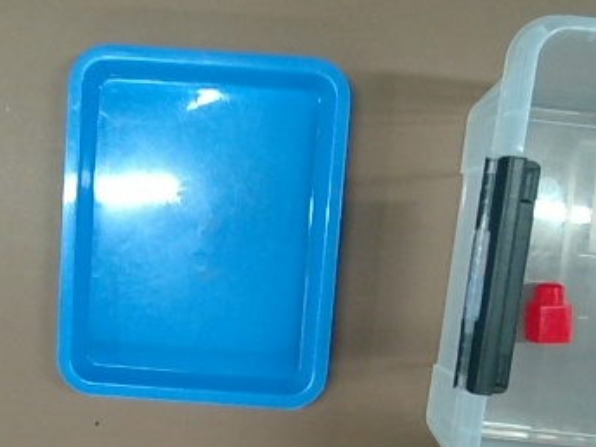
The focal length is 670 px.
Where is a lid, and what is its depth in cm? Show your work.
Position in the image: (205, 158)
Endpoints: (190, 399), (212, 52)
Span in the image = √((212 − 190)² + (399 − 52)²) = 348 px
Real span ≈ 32.8 cm
Distance from the camera = focal length × real span ÷ span in the image = 670 × 32.8 ÷ 348 = 63.1 cm
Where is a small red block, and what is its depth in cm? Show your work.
Position in the image: (548, 310)
Endpoints: (549, 283), (549, 343)
Span in the image = 343 − 283 = 60 px
Real span ≈ 5.9 cm
Distance from the camera = focal length × real span ÷ span in the image = 670 × 5.9 ÷ 60 = 65.9 cm
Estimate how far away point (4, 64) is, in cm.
64.9
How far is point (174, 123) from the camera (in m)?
0.653
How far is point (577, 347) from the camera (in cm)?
67.4
